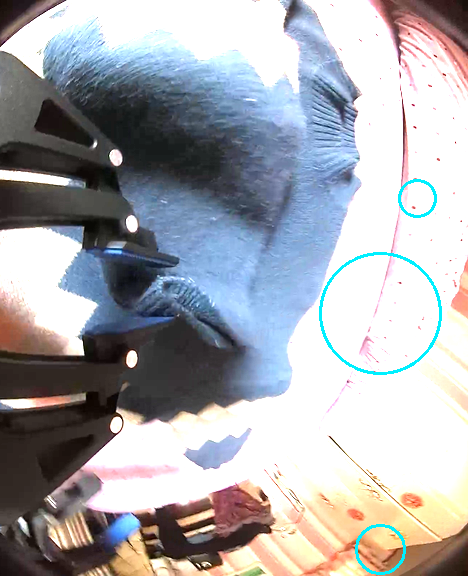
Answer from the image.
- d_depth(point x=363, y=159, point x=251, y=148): 10 cm
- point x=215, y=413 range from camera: 28 cm
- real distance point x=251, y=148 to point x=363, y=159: 20 cm
